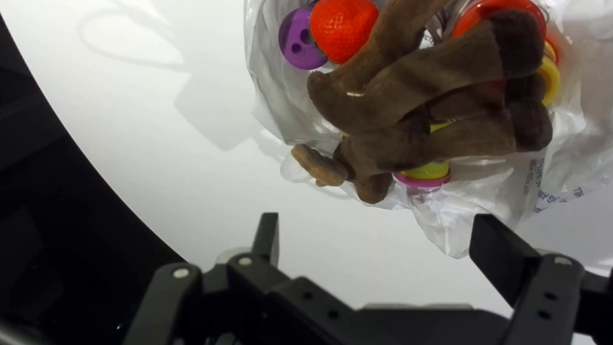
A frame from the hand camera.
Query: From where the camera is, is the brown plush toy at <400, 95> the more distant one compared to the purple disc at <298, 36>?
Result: Nope
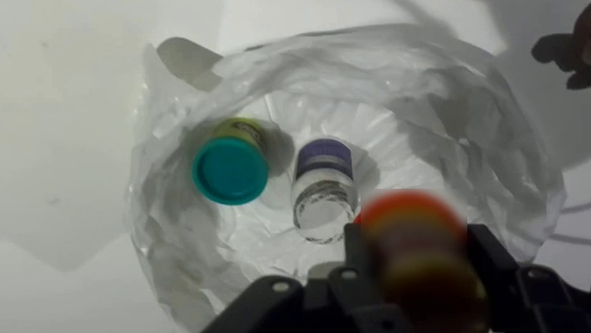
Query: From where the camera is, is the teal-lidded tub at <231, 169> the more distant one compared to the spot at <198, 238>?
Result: Nope
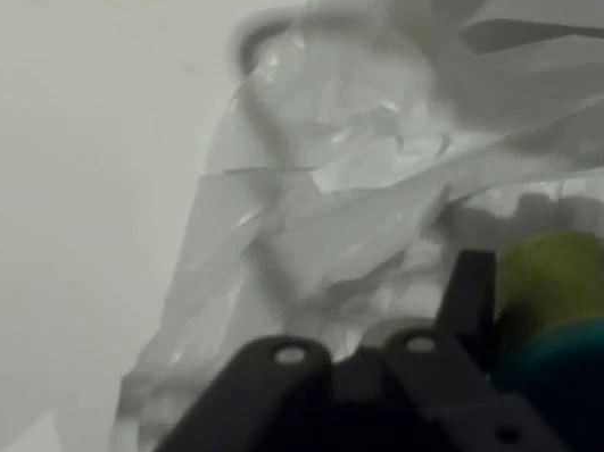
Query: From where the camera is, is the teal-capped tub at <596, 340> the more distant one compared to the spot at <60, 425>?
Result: Nope
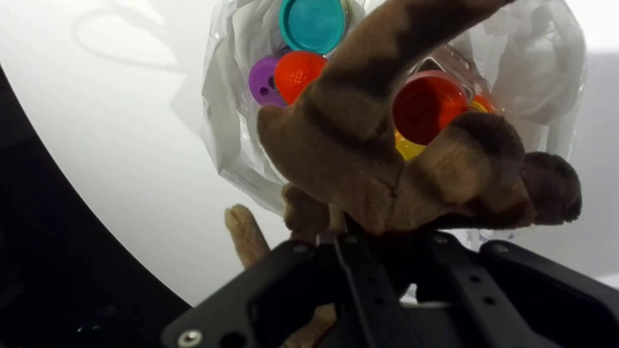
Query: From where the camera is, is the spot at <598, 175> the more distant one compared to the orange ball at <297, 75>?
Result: Yep
